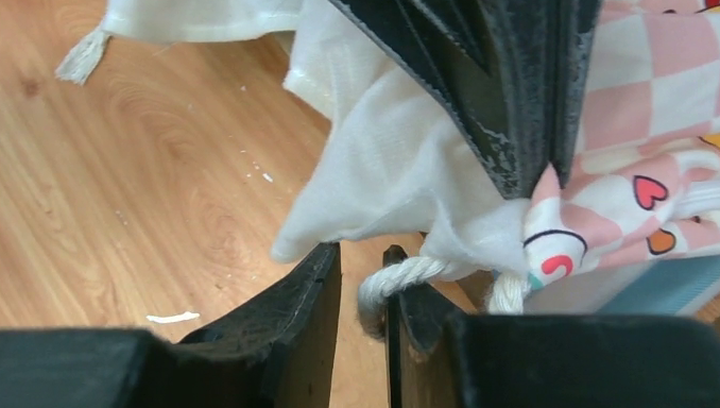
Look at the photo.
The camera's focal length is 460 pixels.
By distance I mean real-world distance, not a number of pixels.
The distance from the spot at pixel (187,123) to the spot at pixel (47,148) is 103 mm.
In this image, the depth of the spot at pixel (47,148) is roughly 331 mm.
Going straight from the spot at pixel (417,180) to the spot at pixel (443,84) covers 25 mm.
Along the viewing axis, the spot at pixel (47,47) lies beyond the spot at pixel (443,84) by 245 mm.
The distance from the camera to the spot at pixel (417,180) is 117 mm.
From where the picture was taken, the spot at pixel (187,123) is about 325 mm away.
